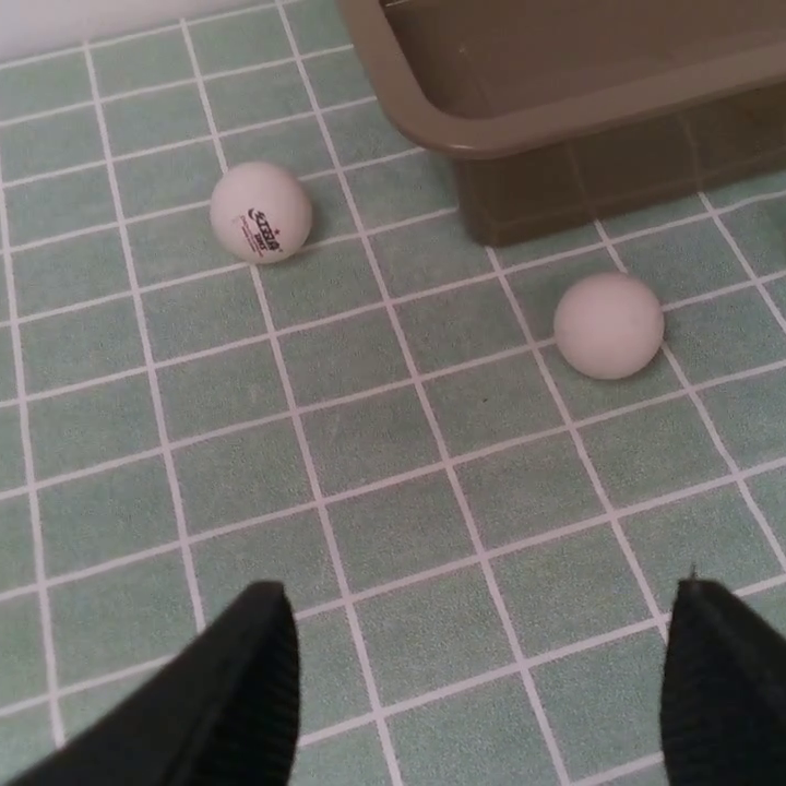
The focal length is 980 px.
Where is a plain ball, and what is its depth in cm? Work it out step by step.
Position in the image: (609, 318)
Edge pixels: (554, 325), (664, 325)
Size in the image = 664 - 554 = 110 px
Real size ~ 3.9 cm
Depth = focal length * real size / size in the image = 980 * 3.9 / 110 = 34.7 cm
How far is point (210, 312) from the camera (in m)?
0.396
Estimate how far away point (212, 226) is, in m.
0.421
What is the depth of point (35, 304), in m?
0.400
